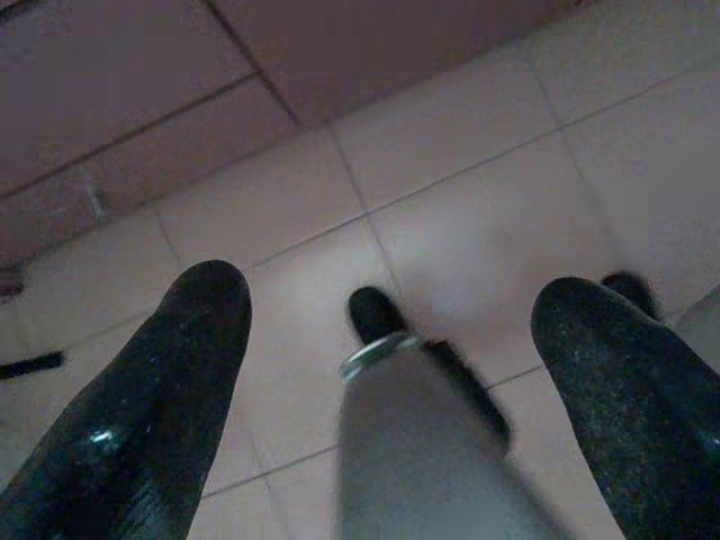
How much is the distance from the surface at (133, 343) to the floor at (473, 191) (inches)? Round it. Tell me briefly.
Around 24 in.
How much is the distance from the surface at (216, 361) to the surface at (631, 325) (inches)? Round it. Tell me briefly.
Around 3 in.
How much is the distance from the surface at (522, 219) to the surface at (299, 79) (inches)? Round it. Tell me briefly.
Around 14 in.
